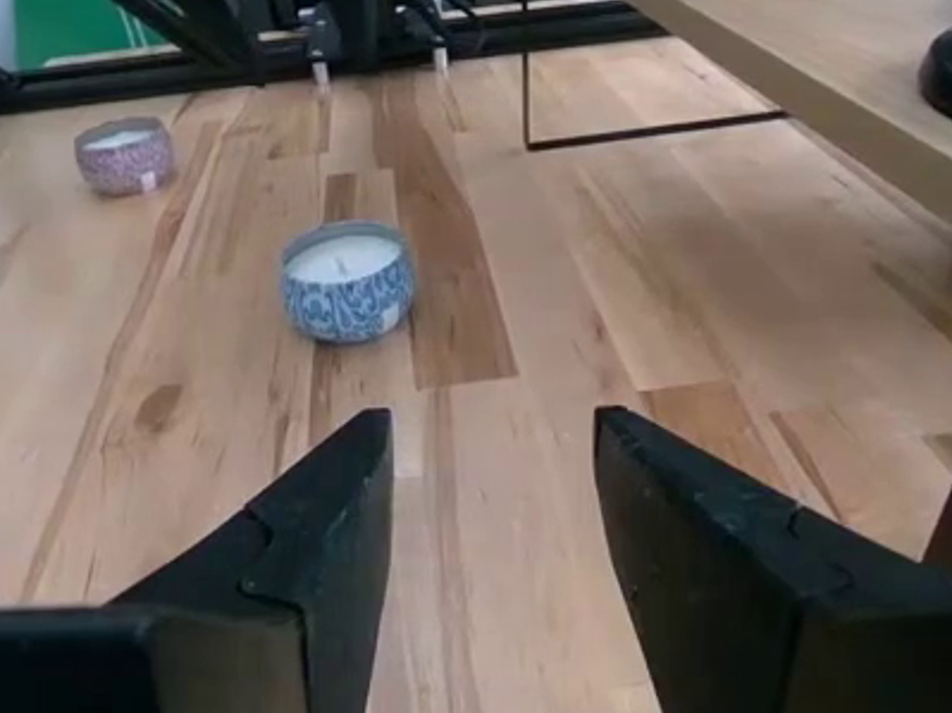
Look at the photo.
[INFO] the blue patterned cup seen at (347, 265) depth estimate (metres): 0.362
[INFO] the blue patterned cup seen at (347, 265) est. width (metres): 0.059
